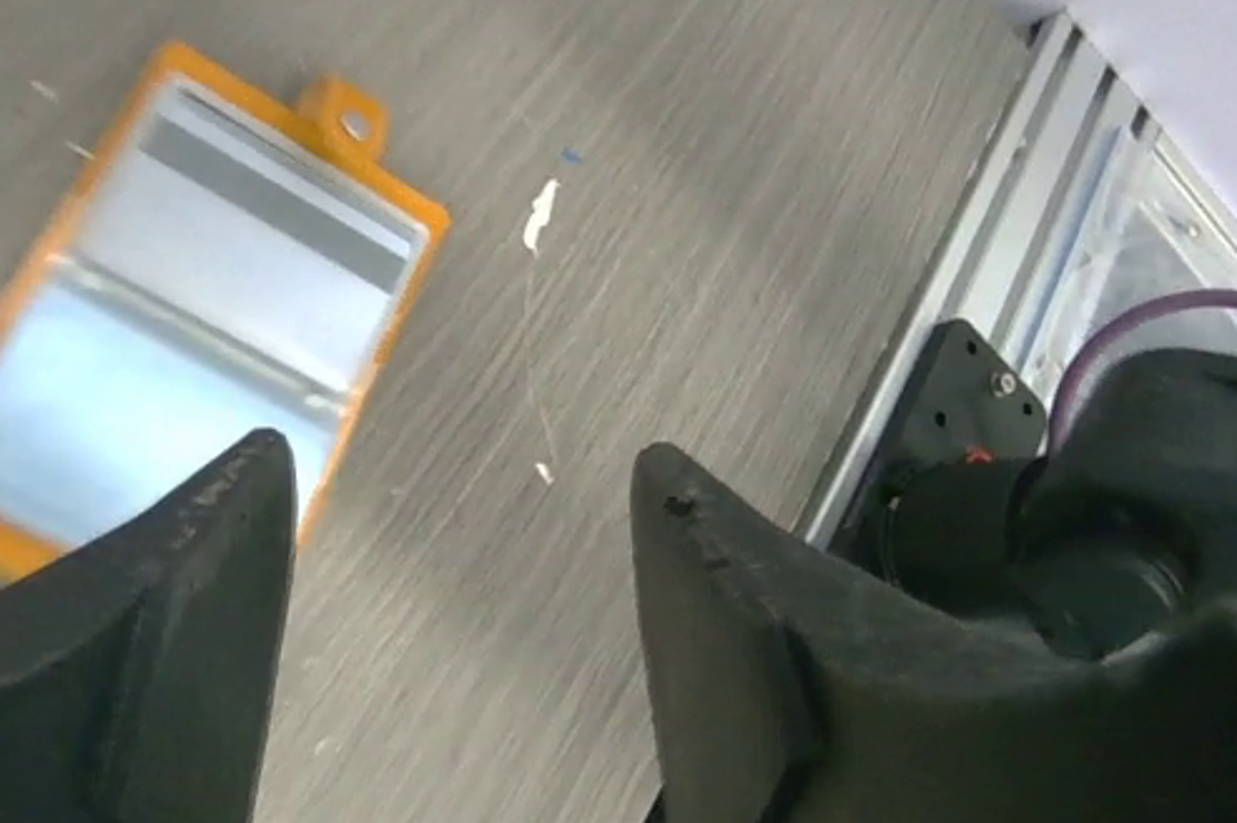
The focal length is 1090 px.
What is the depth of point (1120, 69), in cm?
56.3
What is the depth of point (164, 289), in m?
0.304
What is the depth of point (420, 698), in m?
0.324
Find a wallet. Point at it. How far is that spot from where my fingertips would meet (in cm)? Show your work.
Where the fingertips would meet: at (458, 461), depth ≈ 14.9 cm
Wallet: at (166, 312), depth ≈ 30.4 cm
Forward = object depth − fingertip depth = 30.4 − 14.9 = 15.5 cm
Right of the fingertips ≈ -8.4 cm
Down from the fingertips ≈ -2.3 cm
Distance = √(forward² + right² + down²) = √(15.5² + (-8.4)² + (-2.3)²) = 17.8 cm
